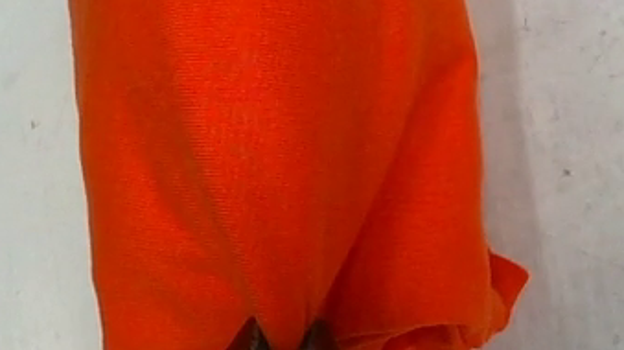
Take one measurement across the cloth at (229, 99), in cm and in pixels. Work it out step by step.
Physical size ≈ 8.7 cm
Edges: (80, 116), (475, 73)
Apparent size = √((475 - 80)² + (116 - 73)²) = 397 px
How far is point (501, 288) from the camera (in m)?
0.179
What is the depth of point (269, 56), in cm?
13.1
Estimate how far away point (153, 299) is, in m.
0.150
